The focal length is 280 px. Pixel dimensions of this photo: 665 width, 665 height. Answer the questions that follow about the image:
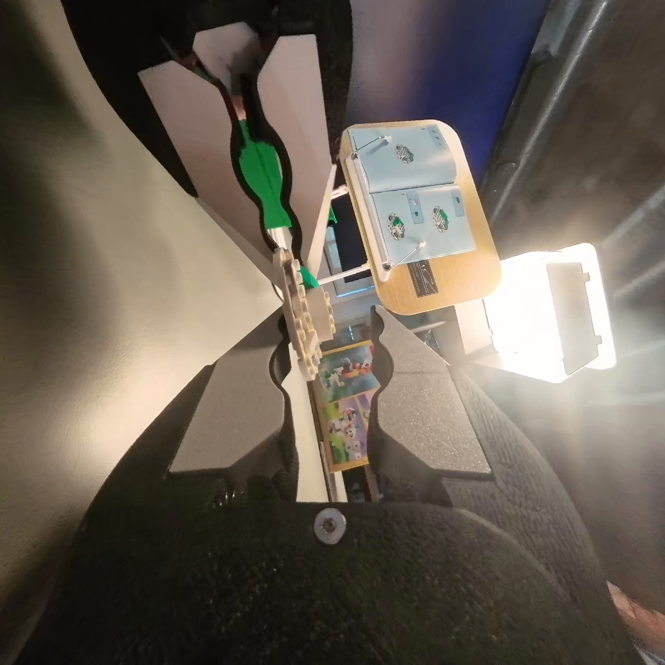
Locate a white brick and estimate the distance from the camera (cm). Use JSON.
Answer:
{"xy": [320, 316], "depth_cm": 13.0}

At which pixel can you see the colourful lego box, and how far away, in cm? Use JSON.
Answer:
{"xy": [345, 406], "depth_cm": 45.9}

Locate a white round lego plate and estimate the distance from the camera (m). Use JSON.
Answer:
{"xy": [293, 306], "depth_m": 0.112}

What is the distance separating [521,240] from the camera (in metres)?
3.40

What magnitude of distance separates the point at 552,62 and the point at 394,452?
1.80m

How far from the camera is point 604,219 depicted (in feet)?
7.89

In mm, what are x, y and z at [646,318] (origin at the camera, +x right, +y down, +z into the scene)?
(2310, -103, 2055)

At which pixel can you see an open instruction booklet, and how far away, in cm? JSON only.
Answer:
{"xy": [414, 187], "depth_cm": 47.7}

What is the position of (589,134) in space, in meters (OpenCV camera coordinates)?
(2.108, -1.622, 2.290)

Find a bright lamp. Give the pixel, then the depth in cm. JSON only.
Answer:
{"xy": [551, 306], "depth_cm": 42.8}

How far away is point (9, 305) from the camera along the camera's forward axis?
75mm

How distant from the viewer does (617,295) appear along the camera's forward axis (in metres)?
2.05

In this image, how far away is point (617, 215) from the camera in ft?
7.52

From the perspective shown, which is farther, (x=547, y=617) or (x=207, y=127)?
(x=207, y=127)

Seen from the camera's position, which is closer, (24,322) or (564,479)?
(24,322)

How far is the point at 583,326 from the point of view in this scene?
437 millimetres

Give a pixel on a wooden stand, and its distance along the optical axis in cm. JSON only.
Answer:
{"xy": [450, 287], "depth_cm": 46.4}

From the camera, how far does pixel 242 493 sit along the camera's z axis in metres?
0.07

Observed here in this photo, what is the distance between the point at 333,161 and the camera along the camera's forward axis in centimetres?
12.0

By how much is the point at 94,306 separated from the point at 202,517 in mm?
91

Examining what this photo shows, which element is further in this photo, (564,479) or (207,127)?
(564,479)

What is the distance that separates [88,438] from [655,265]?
2.71m

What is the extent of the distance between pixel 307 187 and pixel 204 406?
98mm
